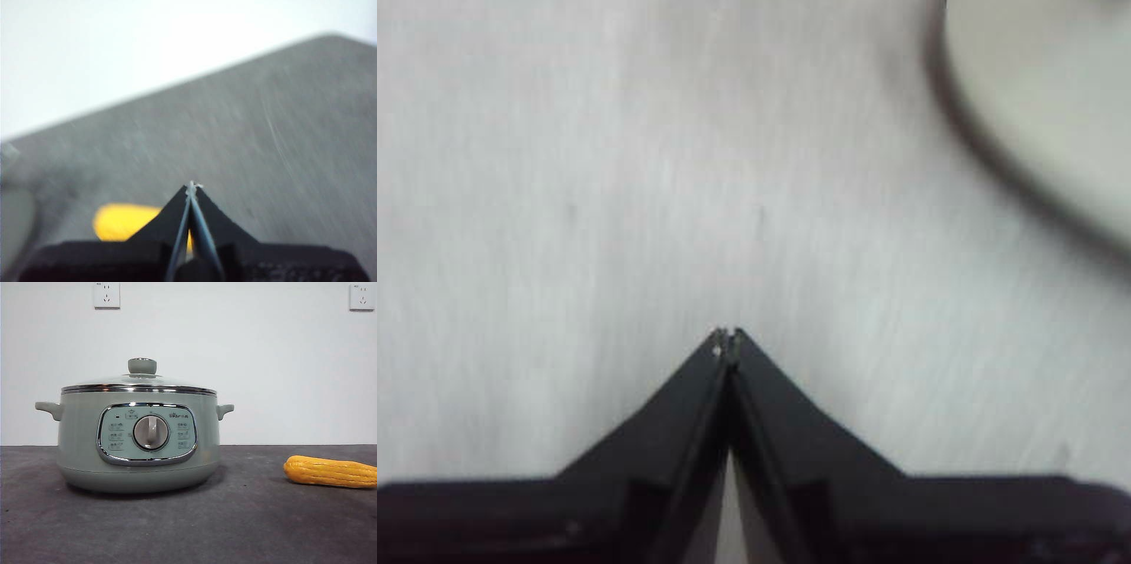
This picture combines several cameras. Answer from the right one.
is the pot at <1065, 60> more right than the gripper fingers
yes
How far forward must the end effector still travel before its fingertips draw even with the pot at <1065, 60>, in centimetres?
roughly 9.6 cm
